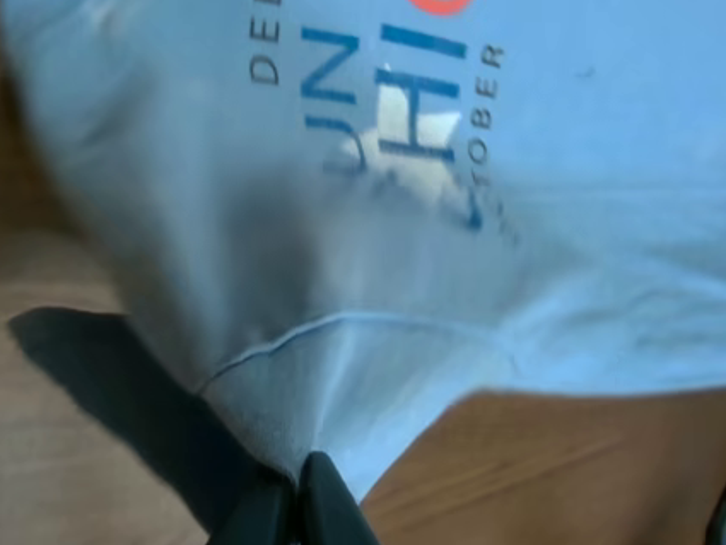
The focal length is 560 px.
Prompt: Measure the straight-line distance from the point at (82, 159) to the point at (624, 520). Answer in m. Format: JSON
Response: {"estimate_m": 0.613}

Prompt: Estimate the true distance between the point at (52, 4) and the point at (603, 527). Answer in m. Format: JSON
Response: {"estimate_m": 0.631}

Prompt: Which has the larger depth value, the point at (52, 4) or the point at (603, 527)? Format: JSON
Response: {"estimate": "point at (603, 527)"}

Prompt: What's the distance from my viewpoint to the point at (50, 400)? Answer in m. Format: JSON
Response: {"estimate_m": 0.253}

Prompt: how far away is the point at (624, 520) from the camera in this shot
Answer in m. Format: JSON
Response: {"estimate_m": 0.595}

